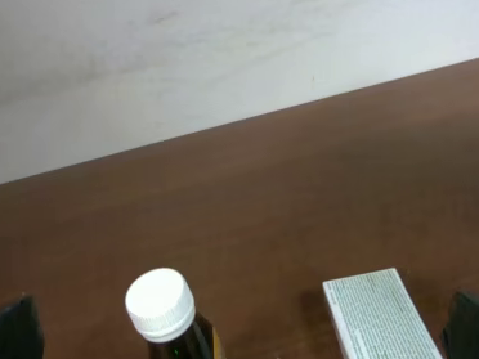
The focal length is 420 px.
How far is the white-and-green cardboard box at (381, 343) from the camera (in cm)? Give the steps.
Real size ≈ 5.1 cm
Opposite edges: (344, 356), (426, 328)
Apparent size = √((426 − 344)² + (356 − 328)²) = 87 px
Distance = focal length × real size ÷ apparent size = 420 × 5.1 ÷ 87 = 24.6 cm
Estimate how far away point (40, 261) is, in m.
0.448
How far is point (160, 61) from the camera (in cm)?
59.4
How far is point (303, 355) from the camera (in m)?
0.279
